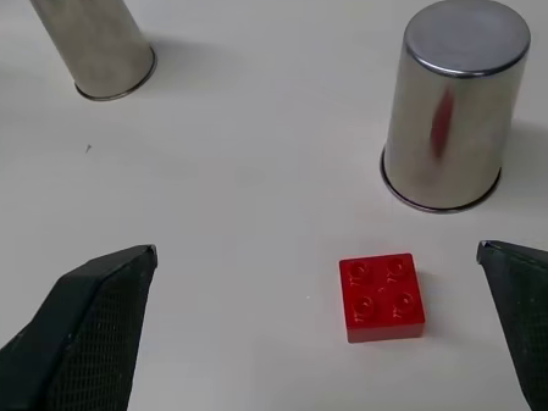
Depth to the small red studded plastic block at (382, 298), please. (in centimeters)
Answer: 19.0 centimeters
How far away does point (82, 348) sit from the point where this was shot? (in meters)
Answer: 0.064 meters
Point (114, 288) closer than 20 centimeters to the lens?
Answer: yes
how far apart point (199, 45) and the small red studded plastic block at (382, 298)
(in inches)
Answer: 8.8 inches
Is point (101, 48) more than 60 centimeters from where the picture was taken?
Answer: no
